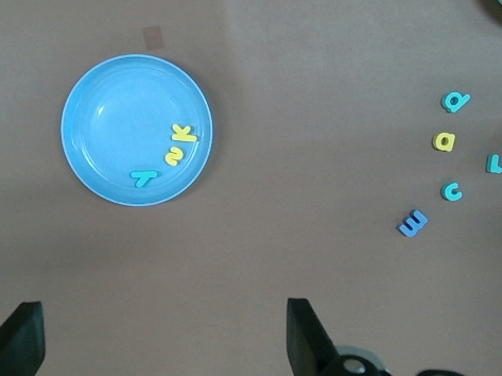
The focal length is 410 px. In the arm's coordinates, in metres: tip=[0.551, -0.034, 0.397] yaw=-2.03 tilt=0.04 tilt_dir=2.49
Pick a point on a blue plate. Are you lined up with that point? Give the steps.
Blue plate: pixel (137, 129)
Spot straight below the gripper: (188, 160)
Offset right in the picture ≈ -0.067 m
Offset up in the picture ≈ 0.044 m
Picture right, in the arm's axes = (cos(yaw), sin(yaw)) = (cos(-2.03), sin(-2.03)) = (-0.443, -0.896)
Picture up, in the arm's axes = (-sin(yaw), cos(yaw)) = (0.896, -0.443)
Move = offset right · picture right + offset up · picture up = -0.067 · (-0.443, -0.896) + 0.044 · (0.896, -0.443) = (0.069, 0.041) m
Goal = tip + move = (0.551, -0.034) + (0.069, 0.041) = (0.620, 0.007) m
Length of the move = √(0.069² + 0.041²) = 0.080 m
Lined up (within 0.02 m)? 0.080 ≥ 0.02, so no
